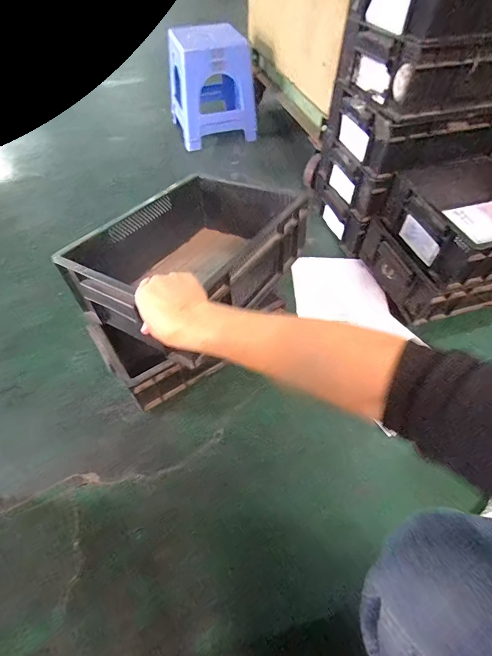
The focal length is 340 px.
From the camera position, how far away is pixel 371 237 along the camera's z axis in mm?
811

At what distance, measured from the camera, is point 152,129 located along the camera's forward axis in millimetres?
1340

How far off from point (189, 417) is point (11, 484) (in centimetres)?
29.8

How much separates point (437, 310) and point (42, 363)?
33.21 inches

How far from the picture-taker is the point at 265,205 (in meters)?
0.64

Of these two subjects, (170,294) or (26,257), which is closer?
(170,294)

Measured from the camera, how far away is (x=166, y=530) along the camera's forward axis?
542mm

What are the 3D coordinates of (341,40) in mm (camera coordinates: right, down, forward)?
(218, -659, 790)

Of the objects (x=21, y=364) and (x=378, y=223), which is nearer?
(x=21, y=364)

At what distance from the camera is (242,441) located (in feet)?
2.05

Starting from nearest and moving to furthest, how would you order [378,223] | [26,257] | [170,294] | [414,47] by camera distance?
[170,294]
[414,47]
[378,223]
[26,257]

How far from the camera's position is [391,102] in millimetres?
631

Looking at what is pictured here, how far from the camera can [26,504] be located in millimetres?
548

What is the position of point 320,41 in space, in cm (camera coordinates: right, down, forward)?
(18.4, -70.7, 84.9)

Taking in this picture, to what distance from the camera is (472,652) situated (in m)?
0.21

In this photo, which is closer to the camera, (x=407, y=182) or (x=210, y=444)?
(x=210, y=444)

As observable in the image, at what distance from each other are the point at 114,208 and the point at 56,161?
1.221 ft

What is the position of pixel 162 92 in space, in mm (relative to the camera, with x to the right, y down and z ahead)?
(-380, -1079, 1575)

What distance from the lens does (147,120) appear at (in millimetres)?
1388

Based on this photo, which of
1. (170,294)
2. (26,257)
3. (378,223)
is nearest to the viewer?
(170,294)

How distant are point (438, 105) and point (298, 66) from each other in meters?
0.51

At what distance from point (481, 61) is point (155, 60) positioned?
1.70 meters

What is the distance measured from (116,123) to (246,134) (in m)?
0.54
